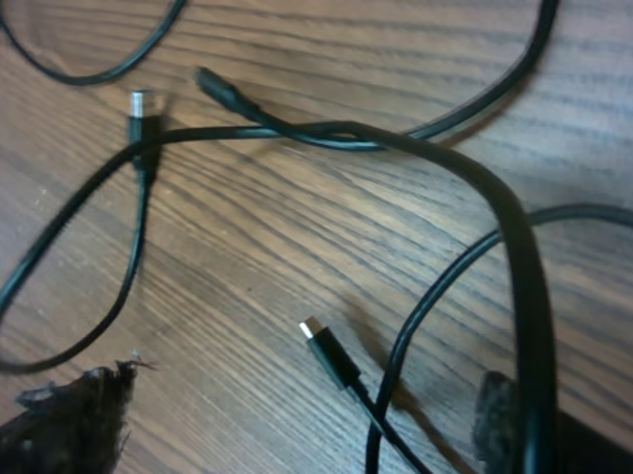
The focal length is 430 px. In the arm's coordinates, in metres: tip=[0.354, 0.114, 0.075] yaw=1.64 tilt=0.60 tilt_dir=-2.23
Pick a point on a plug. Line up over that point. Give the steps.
Plug: pixel (317, 336)
Spot straight below the gripper: (400, 316)
Error right in the picture: about -0.028 m
Error up in the picture: about -0.007 m
Picture right, in the arm's axes = (cos(yaw), sin(yaw)) = (cos(1.64), sin(1.64)) = (-0.069, 0.998)
Picture up, in the arm's axes = (-sin(yaw), cos(yaw)) = (-0.998, -0.069)
Move = error right * picture right + error up * picture up = -0.028 * (-0.069, 0.998) + (-0.007) * (-0.998, -0.069) = (0.009, -0.027) m
New position = tip + move = (0.354, 0.114) + (0.009, -0.027) = (0.363, 0.087) m
Length of the move = sqrt(0.009^2 + (-0.027)^2) = 0.028 m
Already lined up (within 0.02 m)? 0.028 >= 0.02, so no
